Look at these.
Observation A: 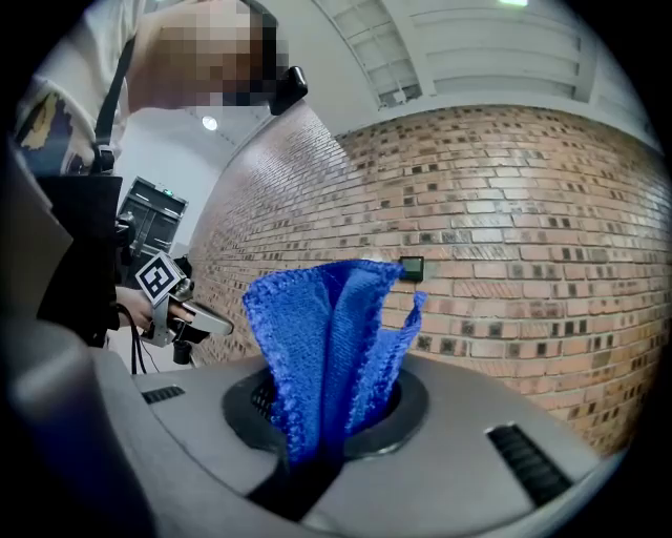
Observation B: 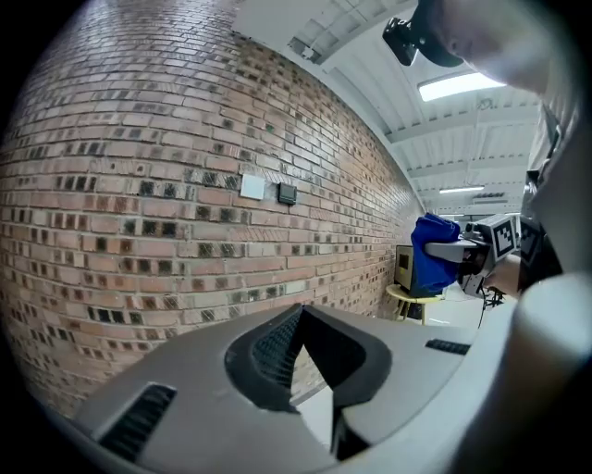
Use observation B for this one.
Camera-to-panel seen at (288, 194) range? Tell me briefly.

23.6 inches from the camera.

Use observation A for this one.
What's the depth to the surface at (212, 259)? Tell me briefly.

Somewhere near 68.7 inches.

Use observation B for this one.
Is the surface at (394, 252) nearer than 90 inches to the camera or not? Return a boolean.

true

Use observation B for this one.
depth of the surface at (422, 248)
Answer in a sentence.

I'd say 8.0 inches.

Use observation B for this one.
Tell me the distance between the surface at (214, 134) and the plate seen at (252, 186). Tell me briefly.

About 9.9 inches apart.

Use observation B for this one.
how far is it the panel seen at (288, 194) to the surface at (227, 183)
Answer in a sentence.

I'd say 10.1 inches.

